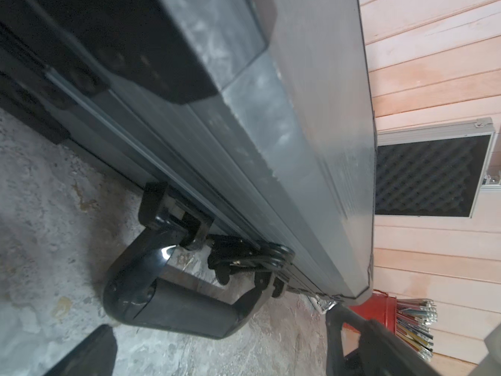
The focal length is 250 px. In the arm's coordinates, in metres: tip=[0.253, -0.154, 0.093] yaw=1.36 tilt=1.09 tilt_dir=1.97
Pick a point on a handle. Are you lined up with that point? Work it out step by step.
Handle: at (173, 310)
Where the gripper would land if lowered vertically: (145, 303)
Gap right in the image ≈ 0.021 m
Gap up in the image ≈ -0.010 m
Image right, in the arm's axes = (cos(yaw), sin(yaw)) = (cos(1.36), sin(1.36)) = (0.209, 0.978)
Image up, in the arm's axes = (-sin(yaw), cos(yaw)) = (-0.978, 0.209)
Move = gap right × image right + gap up × image up = 0.021 × (0.209, 0.978) + (-0.010) × (-0.978, 0.209) = (0.014, 0.018) m
Goal = tip + move = (0.253, -0.154) + (0.014, 0.018) = (0.267, -0.136) m
Distance to move = √(0.014² + 0.018²) = 0.023 m
Lined up (within 0.02 m)? 0.023 ≥ 0.02, so no
